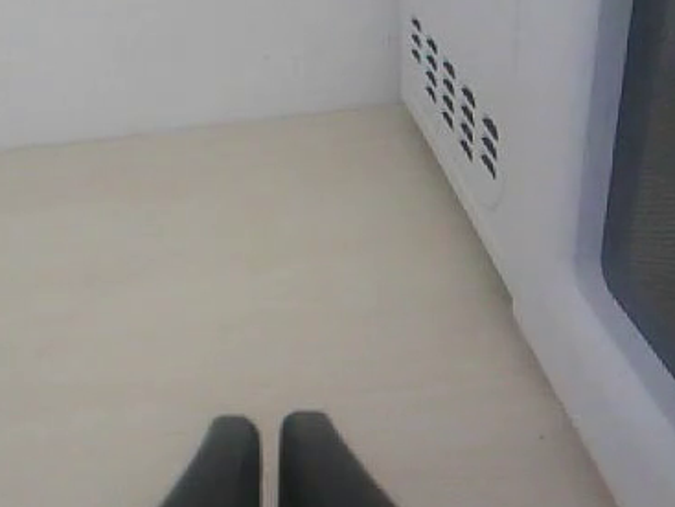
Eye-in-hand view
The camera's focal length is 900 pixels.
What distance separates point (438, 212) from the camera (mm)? Estimated at 531 mm.
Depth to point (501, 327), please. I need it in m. I'd say 0.432 m.
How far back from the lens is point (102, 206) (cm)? Roughly 55.9 cm.
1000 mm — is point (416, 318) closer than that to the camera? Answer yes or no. yes
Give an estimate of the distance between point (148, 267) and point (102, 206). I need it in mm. It comes to 85 mm.
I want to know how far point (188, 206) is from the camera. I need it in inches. About 21.8 in.
